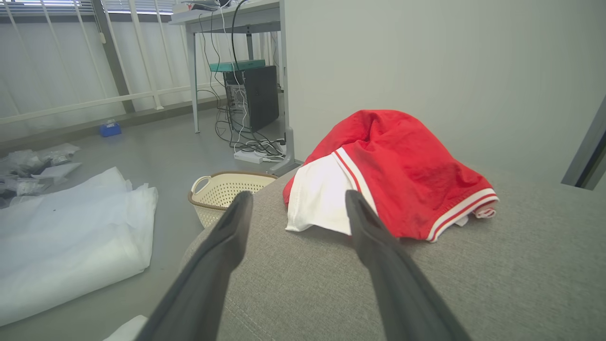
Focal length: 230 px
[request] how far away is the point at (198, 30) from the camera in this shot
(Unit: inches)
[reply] 50.8 inches
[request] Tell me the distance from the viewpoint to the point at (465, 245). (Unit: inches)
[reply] 9.6 inches
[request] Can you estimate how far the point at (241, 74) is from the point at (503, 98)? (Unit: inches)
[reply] 53.4 inches
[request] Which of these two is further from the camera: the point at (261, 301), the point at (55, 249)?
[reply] the point at (55, 249)
